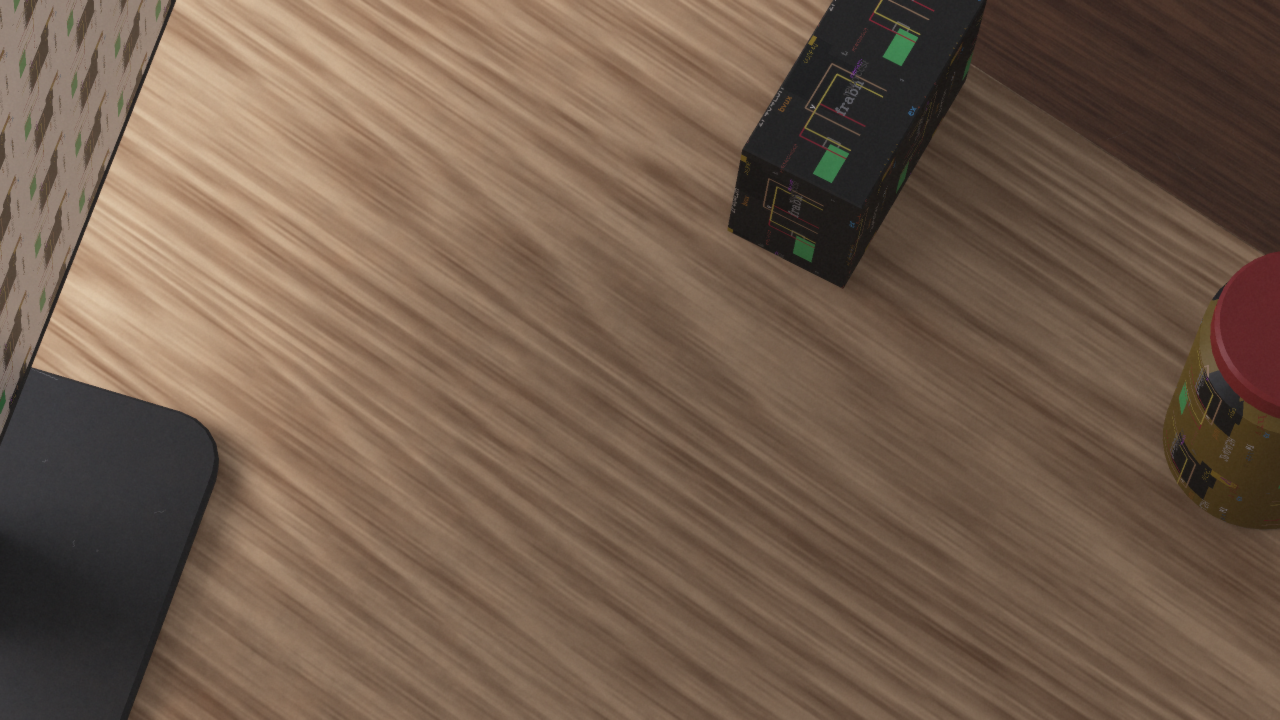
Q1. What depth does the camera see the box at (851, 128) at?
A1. 2.25 m

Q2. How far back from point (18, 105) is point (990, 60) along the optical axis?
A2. 1.23 m

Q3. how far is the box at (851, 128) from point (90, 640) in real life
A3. 0.42 m

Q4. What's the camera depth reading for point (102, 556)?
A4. 2.21 m

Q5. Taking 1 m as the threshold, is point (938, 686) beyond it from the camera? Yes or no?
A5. yes

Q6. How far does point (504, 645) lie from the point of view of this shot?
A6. 2.22 m

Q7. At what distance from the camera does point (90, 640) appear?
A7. 2.19 m

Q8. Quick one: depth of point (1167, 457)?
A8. 2.27 m

